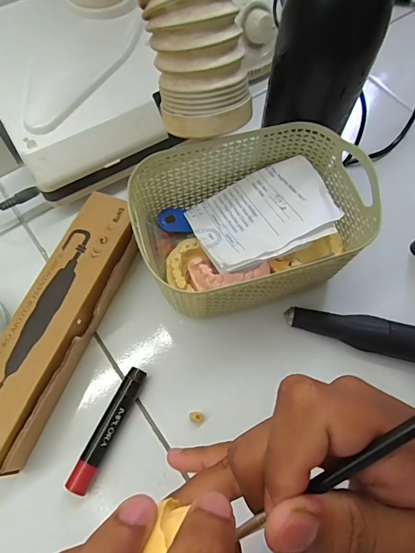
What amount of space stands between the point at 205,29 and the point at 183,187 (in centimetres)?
12.9

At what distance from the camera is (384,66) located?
54.6cm

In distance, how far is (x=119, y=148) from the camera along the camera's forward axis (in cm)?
33.1

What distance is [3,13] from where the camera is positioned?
1.200 ft

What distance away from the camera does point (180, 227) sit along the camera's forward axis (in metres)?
0.339

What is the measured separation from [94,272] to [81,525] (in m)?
0.176

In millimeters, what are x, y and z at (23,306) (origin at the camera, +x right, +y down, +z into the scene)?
(-137, 22, 283)

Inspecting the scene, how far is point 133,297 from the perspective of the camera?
12.58 inches

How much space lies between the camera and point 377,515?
129 mm

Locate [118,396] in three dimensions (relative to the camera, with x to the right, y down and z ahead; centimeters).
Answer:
(-6.6, 8.9, 28.2)

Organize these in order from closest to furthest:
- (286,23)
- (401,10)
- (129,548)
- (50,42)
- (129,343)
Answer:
(129,548) → (286,23) → (129,343) → (50,42) → (401,10)

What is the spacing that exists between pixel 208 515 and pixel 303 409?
0.044 m

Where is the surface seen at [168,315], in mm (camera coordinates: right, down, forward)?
(-32, 32, 313)

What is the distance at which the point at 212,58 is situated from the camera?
0.226 metres

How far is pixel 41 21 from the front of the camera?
0.358 meters

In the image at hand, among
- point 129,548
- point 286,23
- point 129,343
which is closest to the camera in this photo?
point 129,548

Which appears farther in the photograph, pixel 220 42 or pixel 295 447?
pixel 220 42

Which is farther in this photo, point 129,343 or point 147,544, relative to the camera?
point 129,343

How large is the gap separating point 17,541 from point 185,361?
0.538 feet

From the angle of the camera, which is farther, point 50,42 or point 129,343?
point 50,42

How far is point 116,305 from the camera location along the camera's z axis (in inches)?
12.53

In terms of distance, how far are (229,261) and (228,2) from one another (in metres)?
0.155

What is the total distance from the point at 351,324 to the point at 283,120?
0.173 metres
